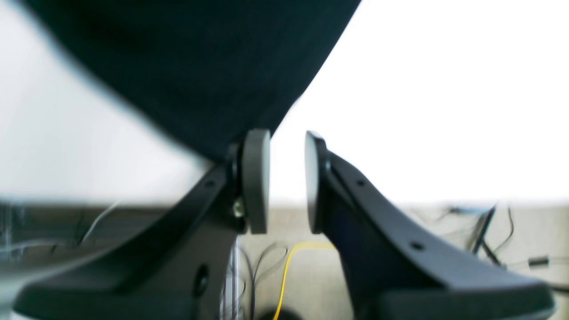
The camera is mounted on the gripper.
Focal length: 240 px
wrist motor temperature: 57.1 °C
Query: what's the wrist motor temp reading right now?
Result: 57.1 °c
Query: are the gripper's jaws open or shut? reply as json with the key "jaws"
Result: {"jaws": "open"}
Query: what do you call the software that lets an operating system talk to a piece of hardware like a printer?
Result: a device driver
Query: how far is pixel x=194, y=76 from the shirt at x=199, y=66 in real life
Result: ~0.009 m
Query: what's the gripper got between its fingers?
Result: nothing
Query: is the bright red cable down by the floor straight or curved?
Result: it's curved, but the bright cable is yellow, not red.
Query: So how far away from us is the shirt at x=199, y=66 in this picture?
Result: ~0.208 m
